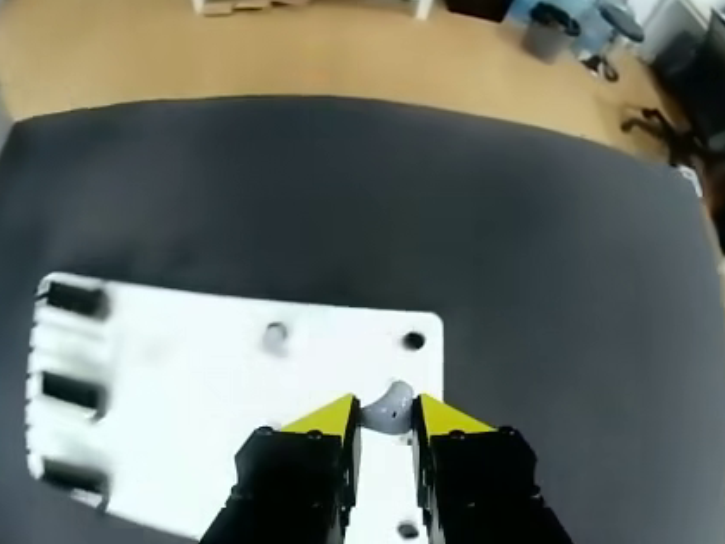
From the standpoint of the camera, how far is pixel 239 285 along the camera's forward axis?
22.8 cm

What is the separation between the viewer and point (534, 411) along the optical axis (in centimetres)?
21.6

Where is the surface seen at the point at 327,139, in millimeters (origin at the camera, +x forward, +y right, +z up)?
(270, -29, 103)

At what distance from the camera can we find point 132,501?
0.17 meters

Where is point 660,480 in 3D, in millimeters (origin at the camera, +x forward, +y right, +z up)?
(198, 253, -187)

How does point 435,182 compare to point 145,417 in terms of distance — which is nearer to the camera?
point 145,417

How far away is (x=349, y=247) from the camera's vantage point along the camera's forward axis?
0.797 ft

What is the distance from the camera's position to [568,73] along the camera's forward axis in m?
1.51

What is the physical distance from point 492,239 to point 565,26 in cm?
178.9

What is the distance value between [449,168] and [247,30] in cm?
160.0

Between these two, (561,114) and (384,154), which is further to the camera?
(561,114)

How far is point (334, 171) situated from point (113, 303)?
18.4cm

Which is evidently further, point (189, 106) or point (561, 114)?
point (561, 114)

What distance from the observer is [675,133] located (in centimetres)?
131.8

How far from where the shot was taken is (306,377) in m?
0.21

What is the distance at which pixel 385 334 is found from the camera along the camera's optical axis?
0.22 meters

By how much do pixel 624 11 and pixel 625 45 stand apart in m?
0.58
